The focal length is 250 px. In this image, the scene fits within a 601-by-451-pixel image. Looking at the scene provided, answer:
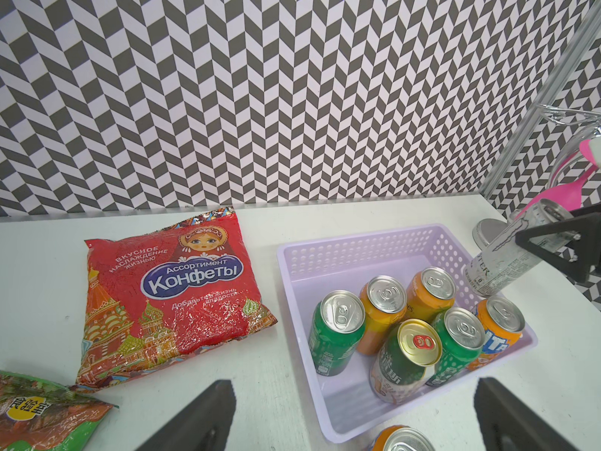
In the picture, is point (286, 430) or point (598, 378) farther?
point (598, 378)

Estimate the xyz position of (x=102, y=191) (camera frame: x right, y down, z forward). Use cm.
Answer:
(-34.9, -5.4, 52.7)

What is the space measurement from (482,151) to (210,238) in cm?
76.6

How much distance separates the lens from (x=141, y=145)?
19.41 inches

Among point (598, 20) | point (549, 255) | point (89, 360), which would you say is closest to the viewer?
point (549, 255)

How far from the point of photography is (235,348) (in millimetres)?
370

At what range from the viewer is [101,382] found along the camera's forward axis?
0.307m

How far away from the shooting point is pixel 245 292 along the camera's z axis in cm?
38.0

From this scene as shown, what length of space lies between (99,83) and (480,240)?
2.571 ft

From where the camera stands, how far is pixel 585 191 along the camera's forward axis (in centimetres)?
51.7

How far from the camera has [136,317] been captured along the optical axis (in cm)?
34.2

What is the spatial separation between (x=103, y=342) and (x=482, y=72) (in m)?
0.820

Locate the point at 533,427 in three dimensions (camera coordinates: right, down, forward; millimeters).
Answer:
(61, 50, 55)

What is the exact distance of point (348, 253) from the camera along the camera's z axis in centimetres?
46.2

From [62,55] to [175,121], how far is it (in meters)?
0.132

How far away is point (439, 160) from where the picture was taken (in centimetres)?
67.4

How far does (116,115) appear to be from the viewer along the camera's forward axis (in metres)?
0.460

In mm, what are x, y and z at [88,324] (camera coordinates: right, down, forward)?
(-255, 115, 350)

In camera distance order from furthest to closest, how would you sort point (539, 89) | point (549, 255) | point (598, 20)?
point (539, 89) > point (598, 20) > point (549, 255)

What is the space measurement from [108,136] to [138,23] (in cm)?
17.0

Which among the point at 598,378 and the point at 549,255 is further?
the point at 598,378

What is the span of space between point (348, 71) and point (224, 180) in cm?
31.9

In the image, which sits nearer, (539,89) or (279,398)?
(279,398)
